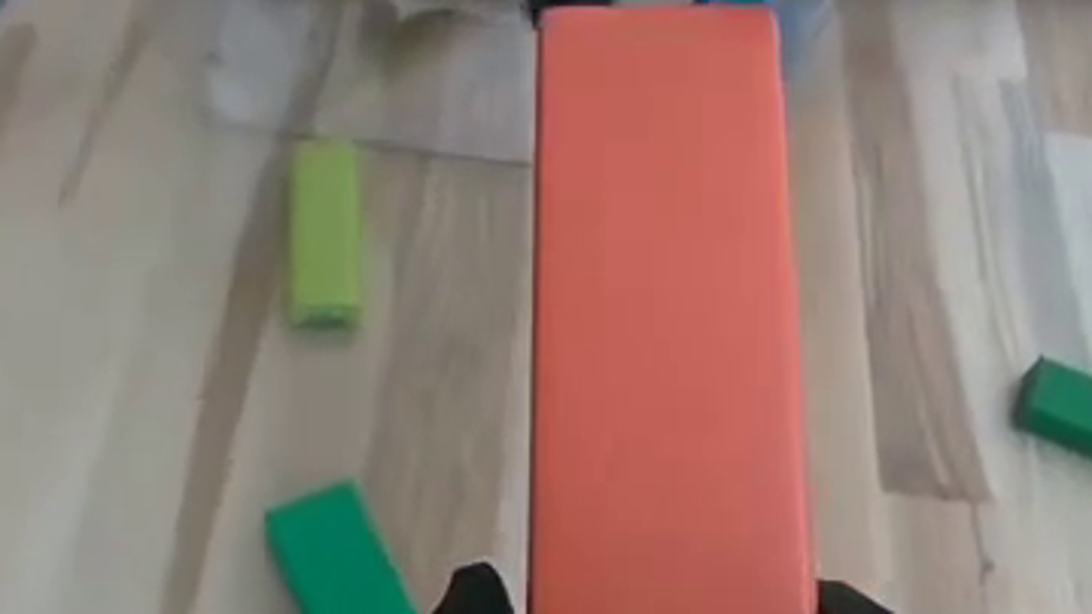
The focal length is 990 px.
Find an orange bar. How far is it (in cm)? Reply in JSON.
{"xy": [667, 442], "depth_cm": 10.2}
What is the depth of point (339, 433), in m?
0.33
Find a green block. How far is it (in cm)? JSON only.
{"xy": [1087, 414], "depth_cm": 34.5}
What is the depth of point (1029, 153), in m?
0.42
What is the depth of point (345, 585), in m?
0.29
